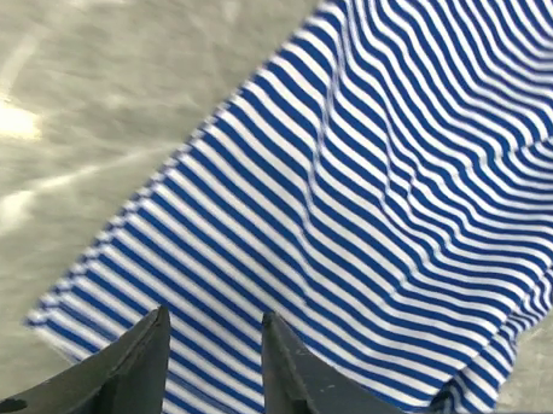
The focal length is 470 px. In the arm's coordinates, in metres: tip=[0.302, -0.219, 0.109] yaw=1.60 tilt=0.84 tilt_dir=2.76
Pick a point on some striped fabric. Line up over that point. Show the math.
Striped fabric: at (406, 187)
Where the gripper would land: (146, 279)
Offset right in the picture ≈ 0.154 m
Offset up in the picture ≈ 0.049 m
Picture right, in the arm's axes = (cos(yaw), sin(yaw)) = (cos(1.60), sin(1.60)) = (-0.029, 1.000)
Picture up, in the arm's axes = (-sin(yaw), cos(yaw)) = (-1.000, -0.029)
Move = offset right × picture right + offset up × picture up = 0.154 × (-0.029, 1.000) + 0.049 × (-1.000, -0.029) = (-0.053, 0.153) m
Goal = tip + move = (0.302, -0.219) + (-0.053, 0.153) = (0.249, -0.066) m
Distance to move = √((-0.053)² + 0.153²) = 0.162 m
Lined up before moving (within 0.02 m)? 0.162 ≥ 0.02, so no
